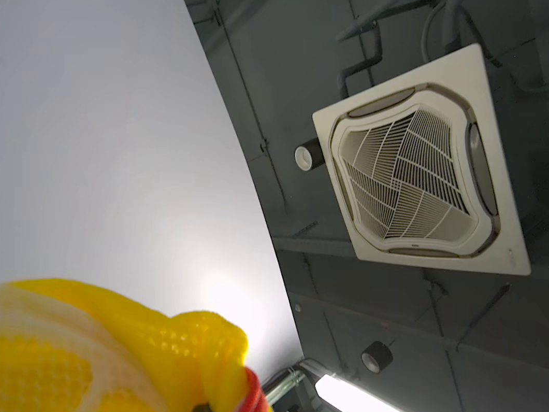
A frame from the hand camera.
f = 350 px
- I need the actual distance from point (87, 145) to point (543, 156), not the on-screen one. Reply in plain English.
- About 211 cm apart.
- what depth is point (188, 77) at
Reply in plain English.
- 79 cm or so.
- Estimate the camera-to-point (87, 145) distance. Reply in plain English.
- 67 cm from the camera.
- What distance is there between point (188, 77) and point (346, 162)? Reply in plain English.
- Roughly 149 cm.
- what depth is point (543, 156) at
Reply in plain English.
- Roughly 193 cm from the viewpoint.
